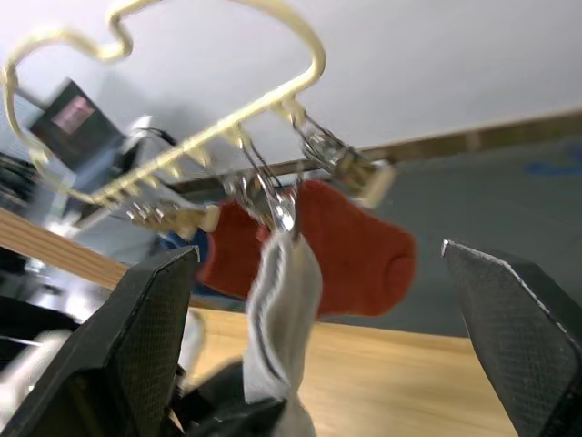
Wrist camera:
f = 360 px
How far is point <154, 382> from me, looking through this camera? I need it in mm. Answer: 71mm
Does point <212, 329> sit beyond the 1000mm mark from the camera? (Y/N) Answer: N
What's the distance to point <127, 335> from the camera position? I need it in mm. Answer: 62mm
